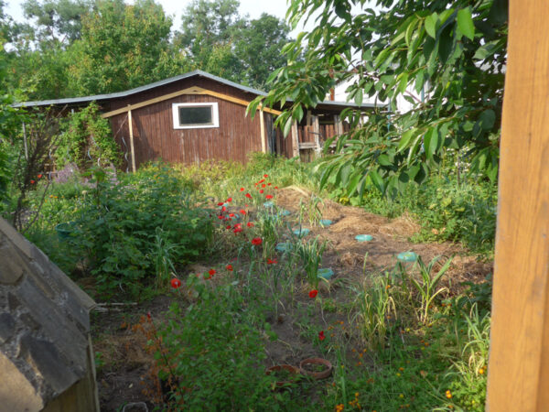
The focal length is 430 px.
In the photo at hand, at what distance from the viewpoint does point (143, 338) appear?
10.9ft

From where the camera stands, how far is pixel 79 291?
1955 millimetres

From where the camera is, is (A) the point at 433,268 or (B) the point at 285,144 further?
(B) the point at 285,144

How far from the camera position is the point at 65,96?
29.1 m

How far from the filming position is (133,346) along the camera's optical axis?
3262mm

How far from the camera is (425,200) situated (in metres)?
6.92

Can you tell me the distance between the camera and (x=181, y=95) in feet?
47.3

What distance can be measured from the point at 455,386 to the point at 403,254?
2.31 m

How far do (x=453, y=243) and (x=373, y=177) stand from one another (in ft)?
13.4

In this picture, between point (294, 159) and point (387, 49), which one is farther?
point (294, 159)

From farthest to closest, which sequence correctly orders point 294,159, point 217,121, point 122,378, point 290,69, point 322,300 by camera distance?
point 217,121 > point 294,159 > point 322,300 > point 122,378 > point 290,69

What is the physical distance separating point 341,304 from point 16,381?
2928 mm

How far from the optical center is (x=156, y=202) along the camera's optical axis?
5211 mm

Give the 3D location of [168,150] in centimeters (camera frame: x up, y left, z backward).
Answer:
(184, 352, -1438)

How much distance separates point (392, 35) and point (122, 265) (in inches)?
132

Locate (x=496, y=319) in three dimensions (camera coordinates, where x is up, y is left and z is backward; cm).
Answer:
(-22, -44, -85)

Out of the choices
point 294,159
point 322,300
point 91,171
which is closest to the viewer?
point 322,300

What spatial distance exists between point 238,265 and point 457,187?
3.85m

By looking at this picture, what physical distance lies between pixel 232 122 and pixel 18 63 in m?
21.1

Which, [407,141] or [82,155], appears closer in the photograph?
[407,141]

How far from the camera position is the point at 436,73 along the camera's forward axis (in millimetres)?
2441

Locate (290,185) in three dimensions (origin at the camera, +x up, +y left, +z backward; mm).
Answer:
(455, -354, -9555)

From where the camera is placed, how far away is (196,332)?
2281 mm
